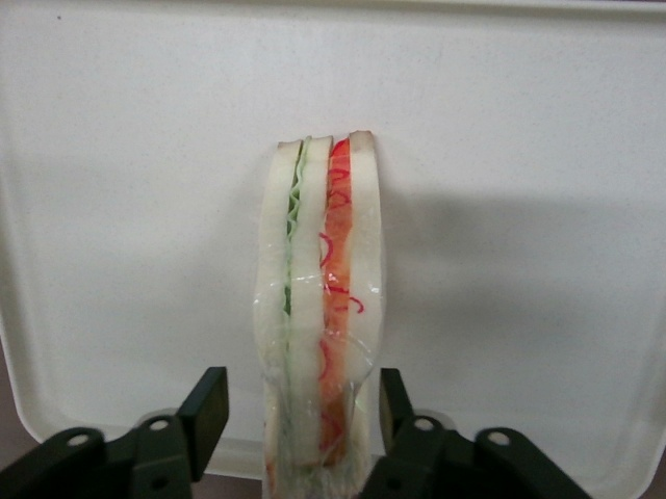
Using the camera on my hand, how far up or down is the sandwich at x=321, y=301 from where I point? up by 3.7 centimeters
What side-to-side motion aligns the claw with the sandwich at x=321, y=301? right by 0.7 centimeters
